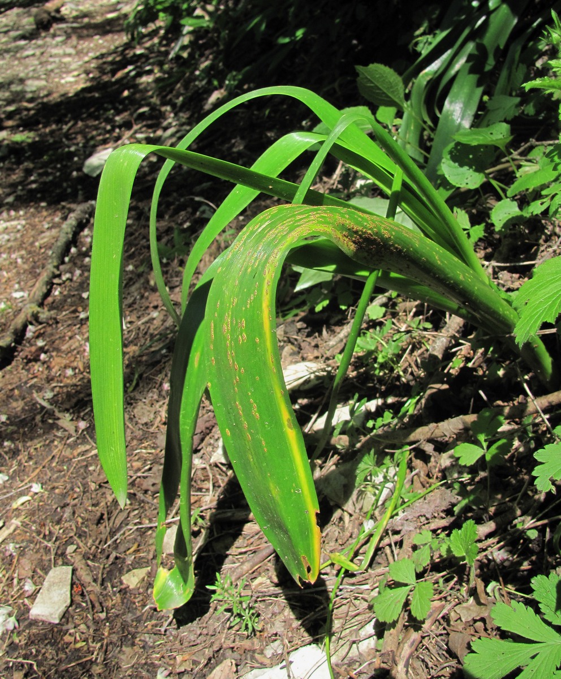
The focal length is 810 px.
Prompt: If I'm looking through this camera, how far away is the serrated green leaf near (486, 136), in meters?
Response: 0.737 meters

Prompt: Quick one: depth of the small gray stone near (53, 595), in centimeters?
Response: 74.5 centimeters

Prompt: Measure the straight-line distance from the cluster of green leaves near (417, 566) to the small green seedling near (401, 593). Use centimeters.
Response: 3.4 centimeters

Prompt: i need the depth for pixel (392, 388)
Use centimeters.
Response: 78.2 centimeters

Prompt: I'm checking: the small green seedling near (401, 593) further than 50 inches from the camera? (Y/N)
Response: N

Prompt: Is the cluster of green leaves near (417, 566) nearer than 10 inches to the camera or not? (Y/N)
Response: N

